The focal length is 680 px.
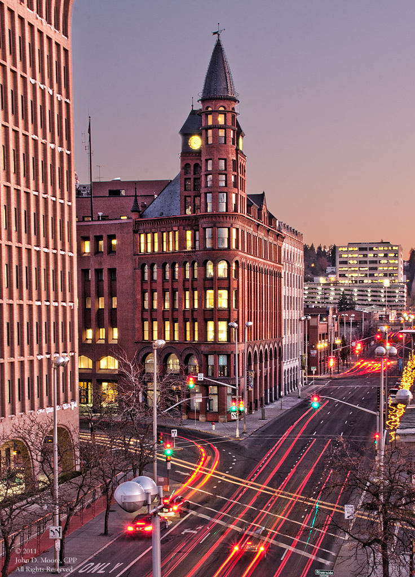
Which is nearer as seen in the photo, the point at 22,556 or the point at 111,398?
the point at 22,556

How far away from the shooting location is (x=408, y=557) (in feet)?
110

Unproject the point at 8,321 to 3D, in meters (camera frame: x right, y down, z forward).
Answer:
(-13.61, 2.26, 46.25)

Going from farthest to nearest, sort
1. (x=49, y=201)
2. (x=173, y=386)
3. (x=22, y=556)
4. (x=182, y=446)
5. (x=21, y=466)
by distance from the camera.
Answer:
(x=173, y=386) > (x=182, y=446) > (x=49, y=201) > (x=21, y=466) > (x=22, y=556)

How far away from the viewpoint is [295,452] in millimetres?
58844

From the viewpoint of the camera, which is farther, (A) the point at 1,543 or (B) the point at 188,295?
(B) the point at 188,295

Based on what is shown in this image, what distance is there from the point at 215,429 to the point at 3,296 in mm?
32772

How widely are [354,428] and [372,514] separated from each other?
3231 centimetres

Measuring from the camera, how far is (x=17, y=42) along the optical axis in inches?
1893

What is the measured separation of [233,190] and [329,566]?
172ft

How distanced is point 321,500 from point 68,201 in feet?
98.9

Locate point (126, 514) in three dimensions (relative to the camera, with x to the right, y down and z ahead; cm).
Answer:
(-508, 1417, 4241)

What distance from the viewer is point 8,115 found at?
46.9 meters

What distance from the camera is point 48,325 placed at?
51156 millimetres

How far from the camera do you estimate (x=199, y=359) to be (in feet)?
255

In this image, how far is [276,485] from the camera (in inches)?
1875

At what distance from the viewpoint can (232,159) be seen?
78.2 meters

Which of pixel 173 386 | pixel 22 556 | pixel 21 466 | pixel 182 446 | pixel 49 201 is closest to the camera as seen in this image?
pixel 22 556

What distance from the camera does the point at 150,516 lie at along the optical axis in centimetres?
3706

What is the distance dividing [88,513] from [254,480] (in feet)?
42.4

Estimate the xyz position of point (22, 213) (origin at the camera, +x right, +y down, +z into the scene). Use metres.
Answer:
(-13.15, -5.32, 48.12)

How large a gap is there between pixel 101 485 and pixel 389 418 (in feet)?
92.7
